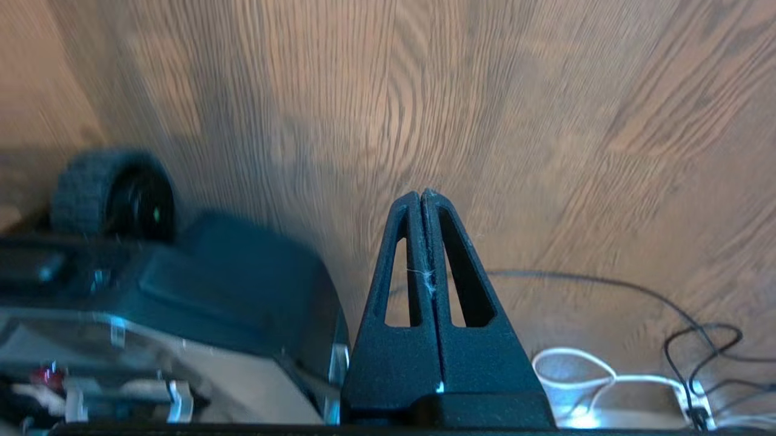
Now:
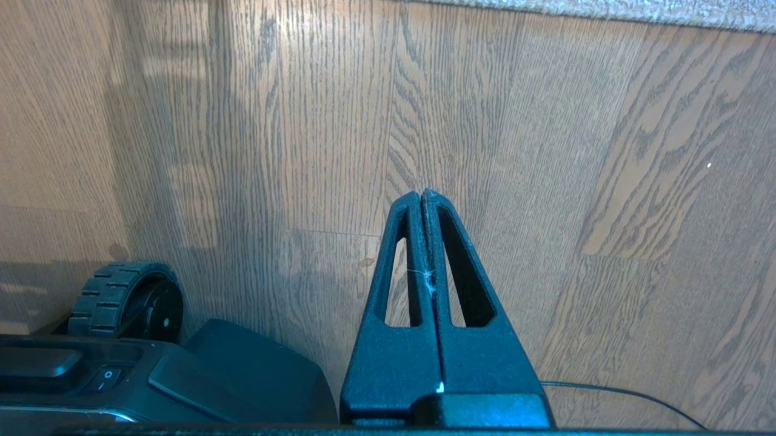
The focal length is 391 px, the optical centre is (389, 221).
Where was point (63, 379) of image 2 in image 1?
[51, 282]
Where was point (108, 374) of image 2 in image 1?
[98, 274]
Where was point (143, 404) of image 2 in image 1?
[138, 308]
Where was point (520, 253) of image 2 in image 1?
[538, 148]
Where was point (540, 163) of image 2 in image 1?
[579, 41]
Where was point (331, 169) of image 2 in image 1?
[324, 42]
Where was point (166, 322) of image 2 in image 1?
[156, 213]
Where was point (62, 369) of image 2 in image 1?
[47, 272]
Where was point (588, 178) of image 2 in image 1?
[633, 62]
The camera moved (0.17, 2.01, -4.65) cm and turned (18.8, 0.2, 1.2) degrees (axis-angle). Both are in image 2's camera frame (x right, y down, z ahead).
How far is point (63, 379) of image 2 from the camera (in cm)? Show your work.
In image 1: (51, 282)
Lens distortion: small
Corrected for the turn = (51, 282) rotated by (-18.8, -0.2, -1.2) degrees = (11, 435)
Shift in y = 435 - 379 = 56 px
Pixels from centre = 435 - 221 = 214 px
Depth = (focal length * move down - pixels from centre * move ahead) / shift = (391 * 2.01 - 214 * (-4.65)) / 56 = (785.91 - (-995.1)) / 56 = 1781.01 / 56 = 31.8 cm
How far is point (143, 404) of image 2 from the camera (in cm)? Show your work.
In image 1: (138, 308)
Lens distortion: small
Corrected for the turn = (138, 308) rotated by (-18.8, -0.2, -1.2) degrees = (103, 466)
Shift in y = 466 - 404 = 62 px
Pixels from centre = 466 - 221 = 245 px
Depth = (focal length * move down - pixels from centre * move ahead) / shift = (391 * 2.01 - 245 * (-4.65)) / 62 = (785.91 - (-1139.25)) / 62 = 1925.16 / 62 = 31.1 cm
